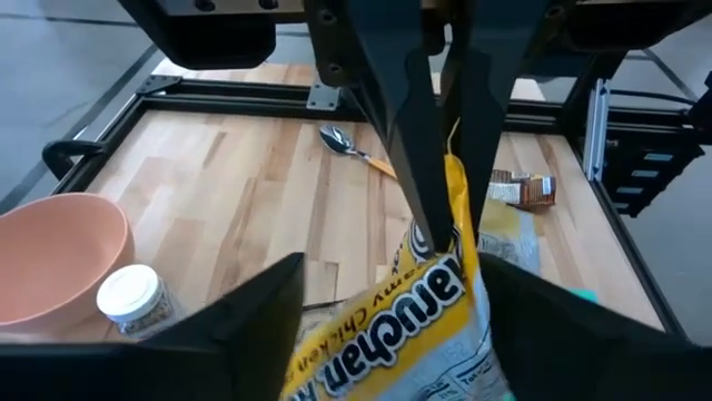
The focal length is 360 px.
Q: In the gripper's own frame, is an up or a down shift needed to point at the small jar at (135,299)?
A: down
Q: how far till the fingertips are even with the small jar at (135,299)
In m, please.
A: 0.138
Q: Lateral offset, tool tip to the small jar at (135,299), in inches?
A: left by 7.3
